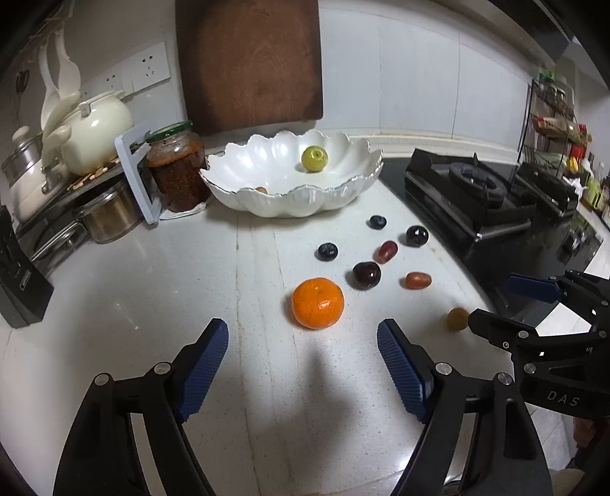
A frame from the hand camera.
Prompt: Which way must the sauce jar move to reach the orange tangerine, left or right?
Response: right

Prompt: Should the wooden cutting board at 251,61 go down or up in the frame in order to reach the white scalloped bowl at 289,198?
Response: down

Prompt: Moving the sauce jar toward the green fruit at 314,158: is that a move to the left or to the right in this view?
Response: right

